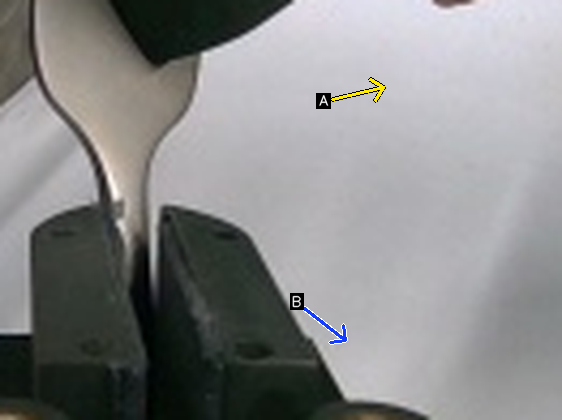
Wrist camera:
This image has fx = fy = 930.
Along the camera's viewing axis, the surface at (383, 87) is 13.5 inches out.
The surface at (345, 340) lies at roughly 10.1 inches from the camera.
